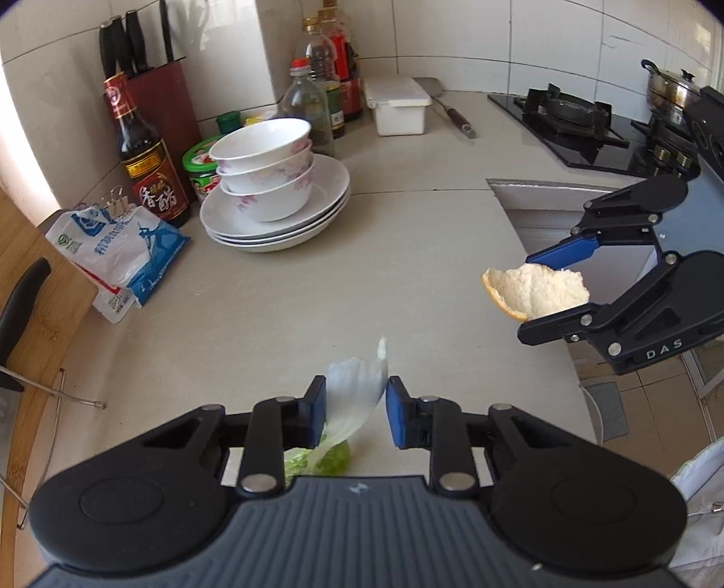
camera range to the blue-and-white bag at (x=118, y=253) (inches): 12.2
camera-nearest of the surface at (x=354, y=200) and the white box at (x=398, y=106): surface at (x=354, y=200)
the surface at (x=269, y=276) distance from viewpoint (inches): 13.4
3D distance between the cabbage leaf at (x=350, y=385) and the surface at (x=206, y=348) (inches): 8.1
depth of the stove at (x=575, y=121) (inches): 22.1
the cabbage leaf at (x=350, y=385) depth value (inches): 5.3
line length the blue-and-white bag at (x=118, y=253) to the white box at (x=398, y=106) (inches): 18.9
